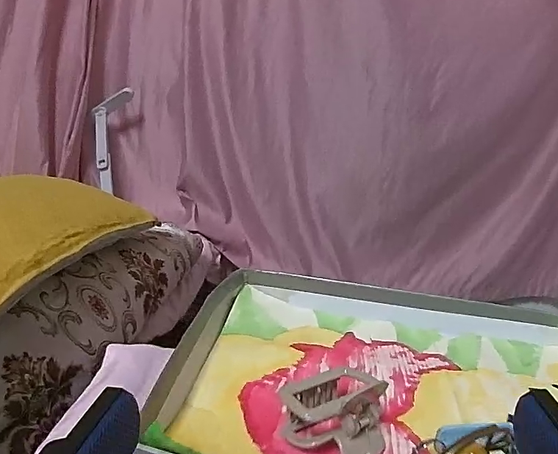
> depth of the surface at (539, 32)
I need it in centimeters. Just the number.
107.9
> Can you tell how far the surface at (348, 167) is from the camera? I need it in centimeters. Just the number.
128.0
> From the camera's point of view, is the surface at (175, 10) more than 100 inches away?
nope
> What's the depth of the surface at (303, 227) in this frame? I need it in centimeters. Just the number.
135.2
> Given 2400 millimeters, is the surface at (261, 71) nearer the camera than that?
yep
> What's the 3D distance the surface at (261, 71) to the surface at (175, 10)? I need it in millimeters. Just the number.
332
